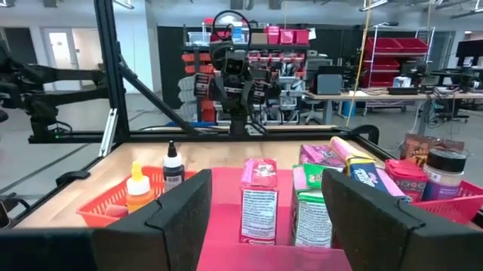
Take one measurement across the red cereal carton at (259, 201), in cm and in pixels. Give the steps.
True span: about 3.6 cm
Edge pixels: (242, 201), (277, 202)
Span in pixels = sqrt((277 - 242)^2 + (202 - 201)^2) = 35 px
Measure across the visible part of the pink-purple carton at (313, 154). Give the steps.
True span: about 5.7 cm
Edge pixels: (299, 153), (340, 157)
Span in pixels = sqrt((340 - 299)^2 + (157 - 153)^2) = 41 px
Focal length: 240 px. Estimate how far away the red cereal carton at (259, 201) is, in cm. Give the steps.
Distance from the camera = focal length * true span / span in pixels = 240 * 3.6 / 35 = 24.7 cm
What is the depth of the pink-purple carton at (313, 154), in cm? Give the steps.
Distance from the camera = focal length * true span / span in pixels = 240 * 5.7 / 41 = 33.4 cm
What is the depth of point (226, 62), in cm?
58.9
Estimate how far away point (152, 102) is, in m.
0.730
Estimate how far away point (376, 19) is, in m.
4.713
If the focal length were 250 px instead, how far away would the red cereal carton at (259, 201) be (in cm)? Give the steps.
Distance from the camera = focal length * true span / span in pixels = 250 * 3.6 / 35 = 25.7 cm
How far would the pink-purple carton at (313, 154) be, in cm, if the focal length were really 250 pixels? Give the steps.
Distance from the camera = focal length * true span / span in pixels = 250 * 5.7 / 41 = 34.8 cm
